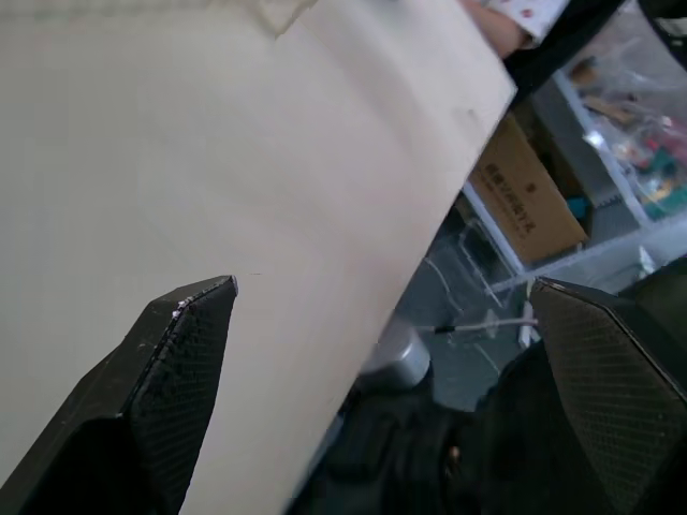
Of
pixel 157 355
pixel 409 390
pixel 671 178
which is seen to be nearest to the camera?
pixel 157 355

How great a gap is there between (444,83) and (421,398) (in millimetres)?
352

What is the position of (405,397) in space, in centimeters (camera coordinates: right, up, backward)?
(5.4, -12.6, -37.5)

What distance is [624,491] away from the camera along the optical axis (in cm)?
6.8

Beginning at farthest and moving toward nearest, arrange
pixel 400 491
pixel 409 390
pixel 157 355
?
pixel 409 390, pixel 400 491, pixel 157 355

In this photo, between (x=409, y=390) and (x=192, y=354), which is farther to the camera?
(x=409, y=390)

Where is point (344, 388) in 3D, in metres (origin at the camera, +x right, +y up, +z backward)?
(0.000, -0.070, -0.222)

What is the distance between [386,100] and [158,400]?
0.355 m

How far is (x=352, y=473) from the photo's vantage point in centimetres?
30.3

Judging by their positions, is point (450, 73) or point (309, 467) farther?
point (450, 73)

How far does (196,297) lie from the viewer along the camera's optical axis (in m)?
0.080

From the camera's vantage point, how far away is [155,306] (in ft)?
0.251

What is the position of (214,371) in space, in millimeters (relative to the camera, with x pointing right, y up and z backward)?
(-27, -24, -86)

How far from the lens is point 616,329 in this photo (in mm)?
70

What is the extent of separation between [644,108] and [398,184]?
4.220 feet

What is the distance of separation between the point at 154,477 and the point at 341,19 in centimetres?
39.5

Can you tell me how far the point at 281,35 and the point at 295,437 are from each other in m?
0.265

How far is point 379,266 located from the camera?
0.919 ft

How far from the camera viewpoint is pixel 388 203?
315 millimetres

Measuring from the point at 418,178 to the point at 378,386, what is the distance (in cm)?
20.4

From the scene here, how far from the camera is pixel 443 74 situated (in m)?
0.498

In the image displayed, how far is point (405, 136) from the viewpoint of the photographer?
37.4cm

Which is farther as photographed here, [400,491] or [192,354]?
[400,491]
